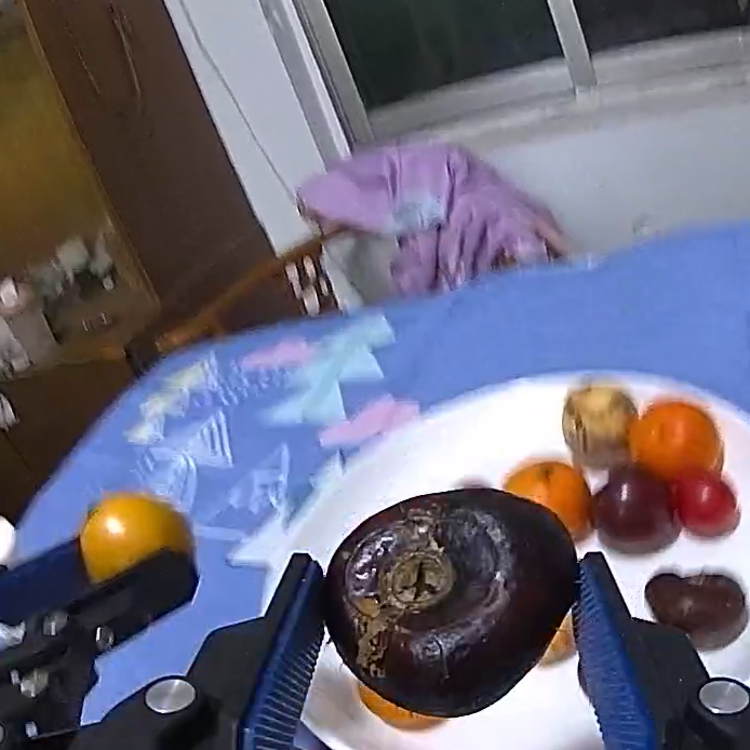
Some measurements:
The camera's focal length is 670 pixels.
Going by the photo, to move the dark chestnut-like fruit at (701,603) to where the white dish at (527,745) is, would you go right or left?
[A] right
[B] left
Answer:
B
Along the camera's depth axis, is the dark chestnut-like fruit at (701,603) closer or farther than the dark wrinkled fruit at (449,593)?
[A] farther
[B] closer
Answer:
A
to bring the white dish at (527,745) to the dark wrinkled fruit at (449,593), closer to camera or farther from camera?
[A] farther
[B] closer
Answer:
B
